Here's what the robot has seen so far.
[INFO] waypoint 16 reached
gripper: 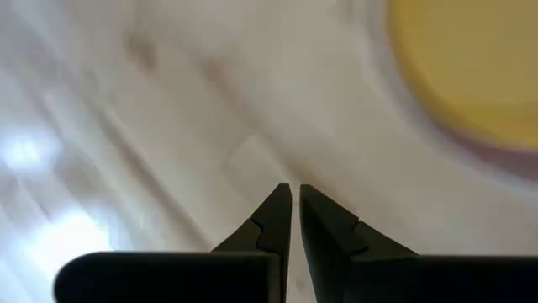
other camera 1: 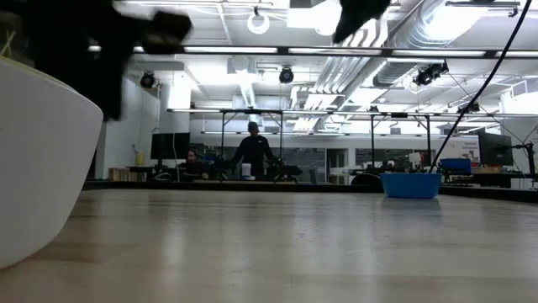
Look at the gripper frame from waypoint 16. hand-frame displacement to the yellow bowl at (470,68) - 9.2 cm right; 5.0 cm up; 4.9 cm forward
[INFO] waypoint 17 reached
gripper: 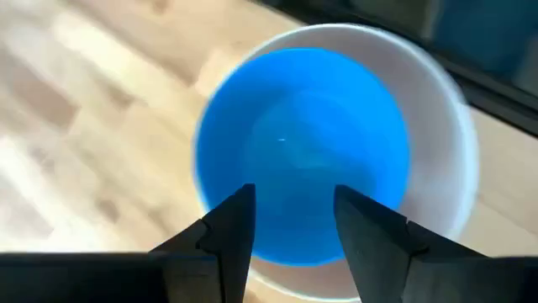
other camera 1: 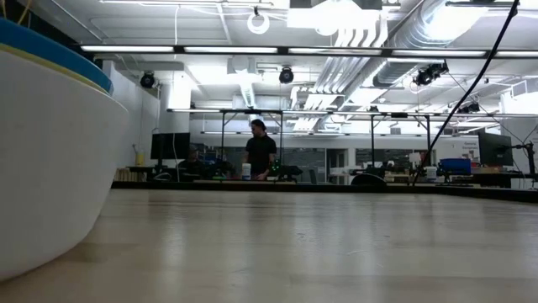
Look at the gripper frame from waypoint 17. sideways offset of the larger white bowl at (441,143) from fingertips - 8.3 cm right
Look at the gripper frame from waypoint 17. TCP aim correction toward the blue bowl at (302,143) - 1.1 cm right; 0.1 cm up
